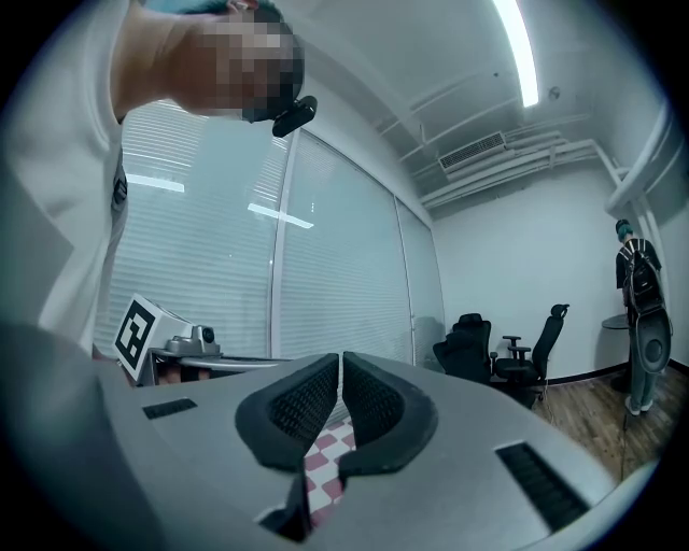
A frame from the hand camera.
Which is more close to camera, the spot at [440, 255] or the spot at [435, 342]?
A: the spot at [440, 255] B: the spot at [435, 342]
B

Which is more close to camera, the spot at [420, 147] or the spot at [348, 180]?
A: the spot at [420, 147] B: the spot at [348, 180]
B

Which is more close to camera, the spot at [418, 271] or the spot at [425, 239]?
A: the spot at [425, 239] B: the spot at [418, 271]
B

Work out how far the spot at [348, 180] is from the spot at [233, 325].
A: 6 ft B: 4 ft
B

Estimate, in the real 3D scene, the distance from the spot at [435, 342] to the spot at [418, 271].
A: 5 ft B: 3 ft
B

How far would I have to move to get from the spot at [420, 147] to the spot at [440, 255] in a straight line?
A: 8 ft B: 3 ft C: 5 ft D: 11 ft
C

